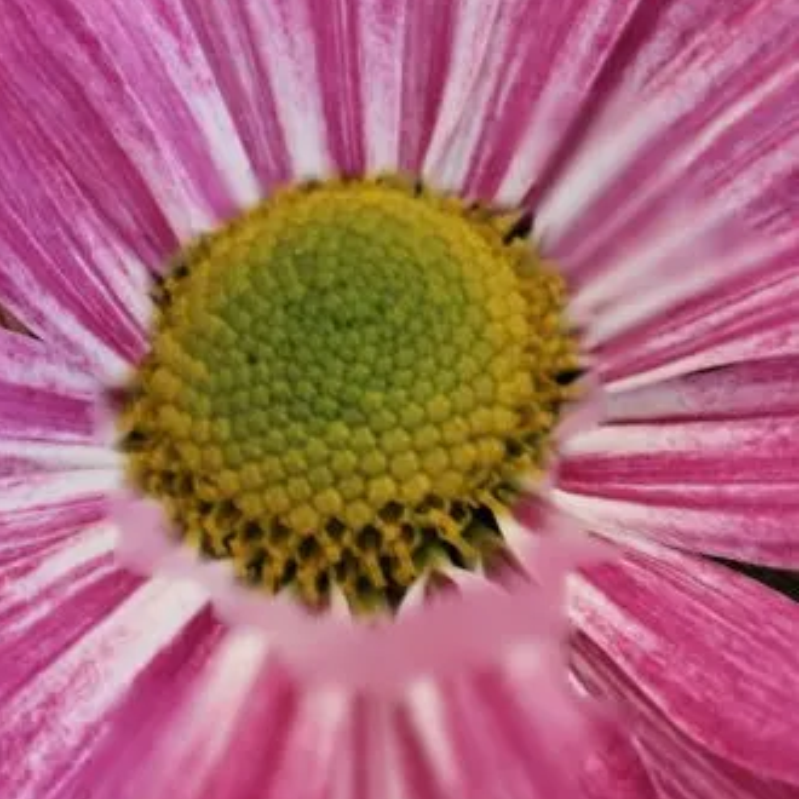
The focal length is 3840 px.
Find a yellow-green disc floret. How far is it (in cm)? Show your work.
Location: (347, 386)
Opposite edges: (163, 507), (545, 265)
Size in pixels = sqrt((545 - 163)^2 + (507 - 265)^2) = 452 px
Actual size: about 1.9 cm
Distance = focal length * actual size / size in pixels = 3840 * 1.9 / 452 = 16.1 cm
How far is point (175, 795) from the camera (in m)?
0.146
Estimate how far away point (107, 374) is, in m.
0.163
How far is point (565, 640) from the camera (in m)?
0.154
